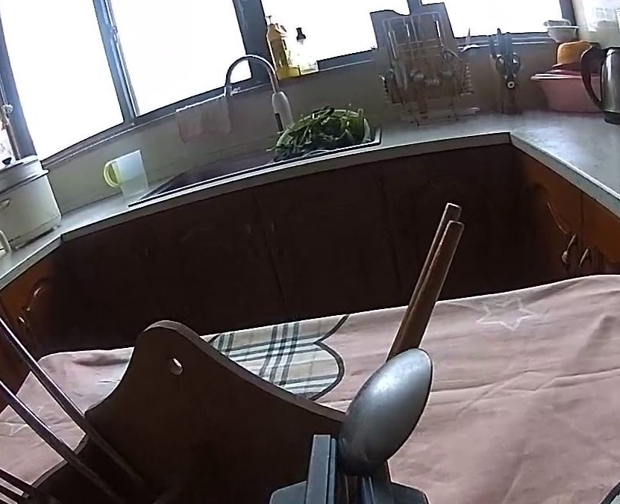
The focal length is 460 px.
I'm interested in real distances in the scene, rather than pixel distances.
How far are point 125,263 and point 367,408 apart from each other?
144.8cm

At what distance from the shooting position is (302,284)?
53.55 inches

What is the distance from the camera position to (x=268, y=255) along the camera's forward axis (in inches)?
52.69

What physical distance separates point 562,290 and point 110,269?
1.364 meters

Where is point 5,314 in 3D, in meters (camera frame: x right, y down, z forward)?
(-0.897, 0.144, 1.129)

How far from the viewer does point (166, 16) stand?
1834 millimetres

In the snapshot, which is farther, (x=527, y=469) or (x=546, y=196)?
(x=546, y=196)

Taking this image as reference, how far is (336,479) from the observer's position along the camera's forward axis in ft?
0.311

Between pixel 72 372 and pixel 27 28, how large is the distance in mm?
2258

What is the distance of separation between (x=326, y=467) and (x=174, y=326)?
3.21 inches

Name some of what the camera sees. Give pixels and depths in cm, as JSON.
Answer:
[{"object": "chopsticks", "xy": [429, 284], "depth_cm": 12.1}, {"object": "metal spoon", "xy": [388, 411], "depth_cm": 10.0}]

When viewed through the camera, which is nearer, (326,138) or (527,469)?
(527,469)

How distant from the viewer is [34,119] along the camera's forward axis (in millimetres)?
2068

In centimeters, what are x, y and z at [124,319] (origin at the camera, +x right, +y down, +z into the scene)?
(-64.7, 21.7, 149.4)

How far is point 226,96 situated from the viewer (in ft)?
5.506

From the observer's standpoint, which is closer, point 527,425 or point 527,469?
point 527,469

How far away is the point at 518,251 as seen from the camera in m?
1.174

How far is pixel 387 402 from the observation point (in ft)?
0.331
